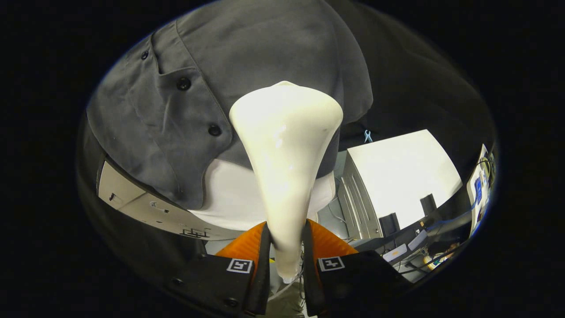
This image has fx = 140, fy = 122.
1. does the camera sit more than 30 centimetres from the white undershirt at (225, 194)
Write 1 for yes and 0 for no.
0
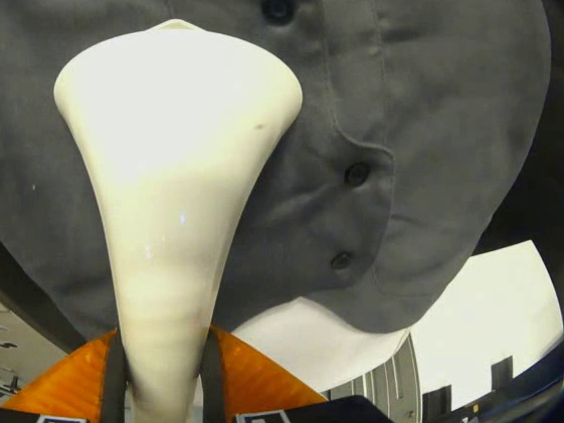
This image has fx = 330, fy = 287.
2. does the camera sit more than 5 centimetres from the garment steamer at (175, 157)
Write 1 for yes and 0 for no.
1
